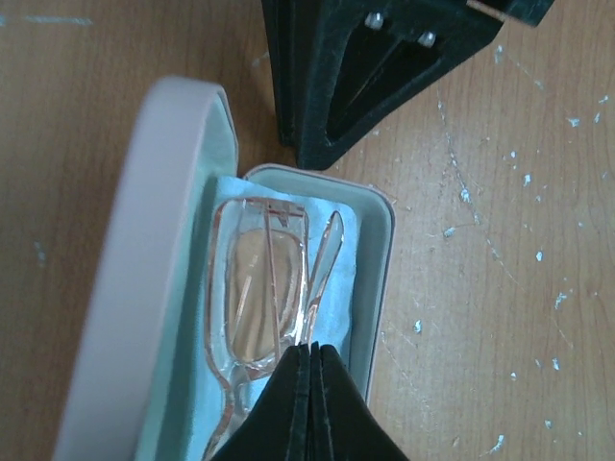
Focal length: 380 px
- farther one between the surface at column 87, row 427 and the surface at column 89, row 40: The surface at column 89, row 40
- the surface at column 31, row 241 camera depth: 14 cm
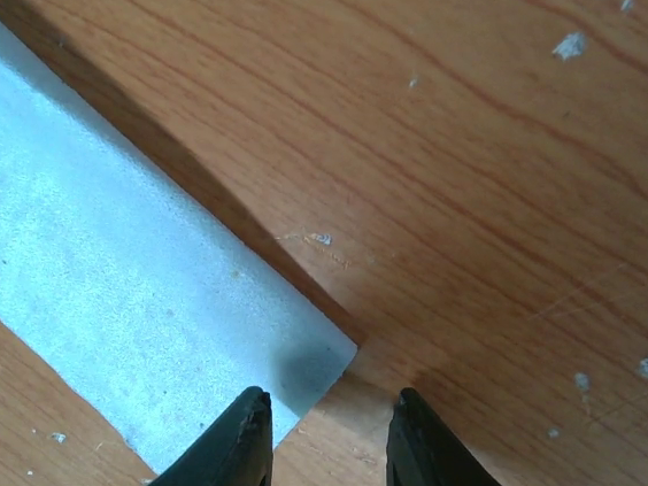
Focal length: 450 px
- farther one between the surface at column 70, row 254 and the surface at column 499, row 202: The surface at column 70, row 254
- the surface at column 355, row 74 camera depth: 9 cm
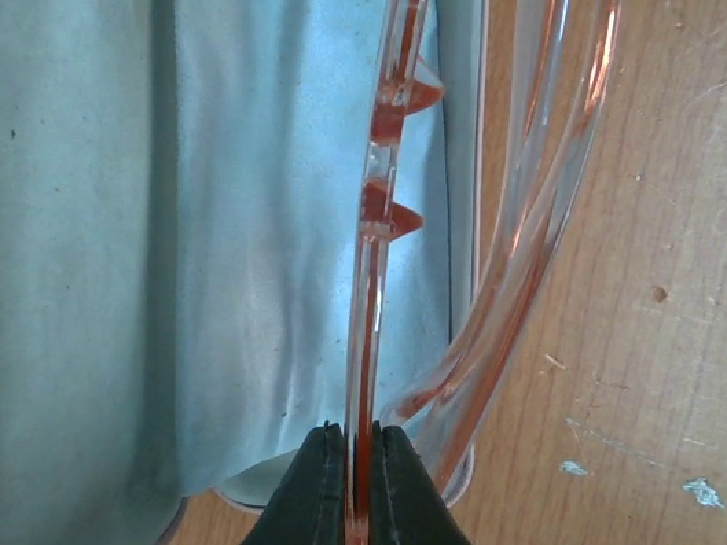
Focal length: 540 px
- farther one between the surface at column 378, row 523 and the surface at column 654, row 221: The surface at column 654, row 221
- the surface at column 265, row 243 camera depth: 13 cm
